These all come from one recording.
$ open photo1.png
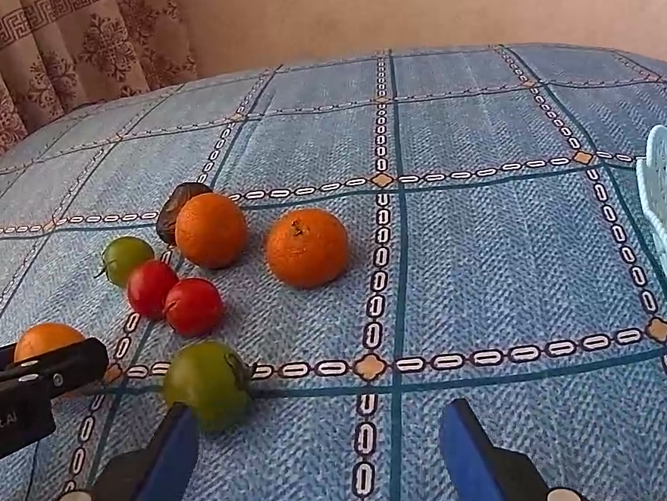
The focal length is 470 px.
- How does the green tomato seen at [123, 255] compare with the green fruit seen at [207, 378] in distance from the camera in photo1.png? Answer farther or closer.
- farther
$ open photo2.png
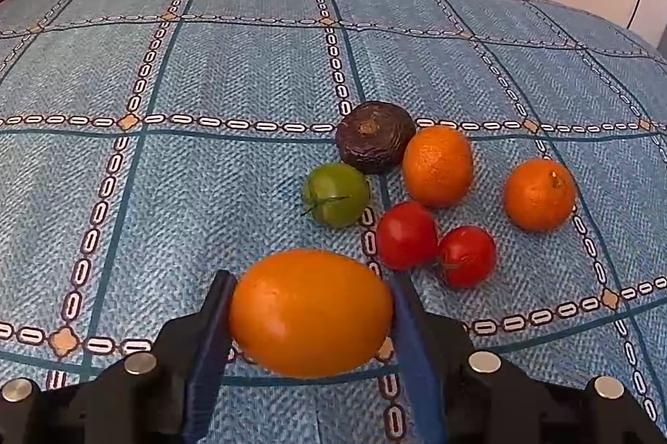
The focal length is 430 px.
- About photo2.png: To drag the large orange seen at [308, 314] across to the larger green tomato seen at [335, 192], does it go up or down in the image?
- up
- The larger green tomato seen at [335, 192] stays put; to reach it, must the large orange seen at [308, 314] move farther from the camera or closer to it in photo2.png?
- farther
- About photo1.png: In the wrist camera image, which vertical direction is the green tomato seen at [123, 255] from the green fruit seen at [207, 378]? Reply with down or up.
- up
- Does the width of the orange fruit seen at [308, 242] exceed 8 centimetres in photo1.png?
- no
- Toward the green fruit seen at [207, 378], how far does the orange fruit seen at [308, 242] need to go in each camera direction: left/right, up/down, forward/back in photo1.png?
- left by 3.6 centimetres / down by 5.4 centimetres / back by 4.3 centimetres
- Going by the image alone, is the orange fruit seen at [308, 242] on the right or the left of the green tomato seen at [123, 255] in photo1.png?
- right
